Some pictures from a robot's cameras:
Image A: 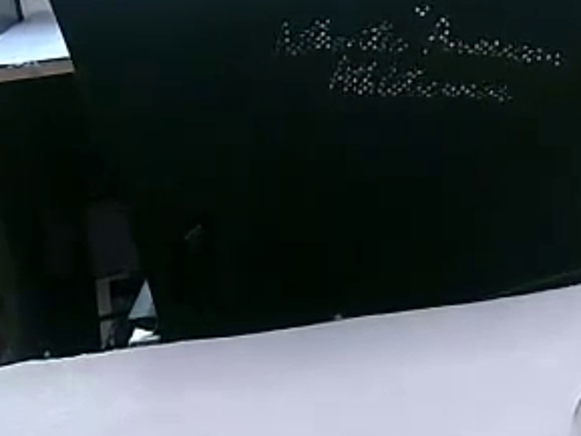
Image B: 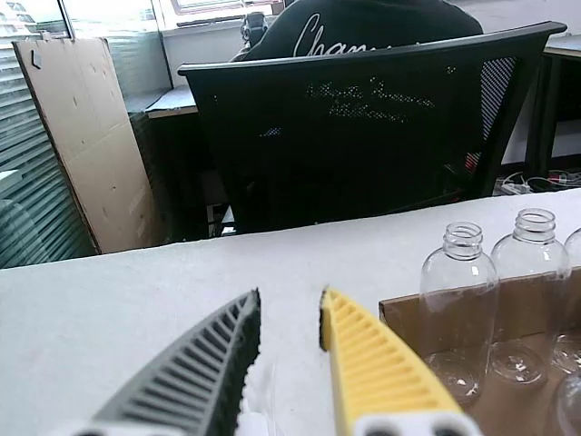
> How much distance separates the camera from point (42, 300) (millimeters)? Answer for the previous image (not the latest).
Looking through the camera, point (42, 300) is about 1720 mm away.
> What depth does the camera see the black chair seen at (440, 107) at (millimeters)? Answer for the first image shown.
The distance between the lens and the black chair seen at (440, 107) is 566 mm.
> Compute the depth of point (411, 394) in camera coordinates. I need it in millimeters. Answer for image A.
Point (411, 394) is at a depth of 410 mm.
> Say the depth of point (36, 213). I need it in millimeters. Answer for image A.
From the lens, point (36, 213) is about 1771 mm away.
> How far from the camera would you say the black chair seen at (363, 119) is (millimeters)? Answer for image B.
The black chair seen at (363, 119) is at a depth of 546 mm.
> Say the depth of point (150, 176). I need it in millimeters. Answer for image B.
Looking through the camera, point (150, 176) is about 1451 mm away.
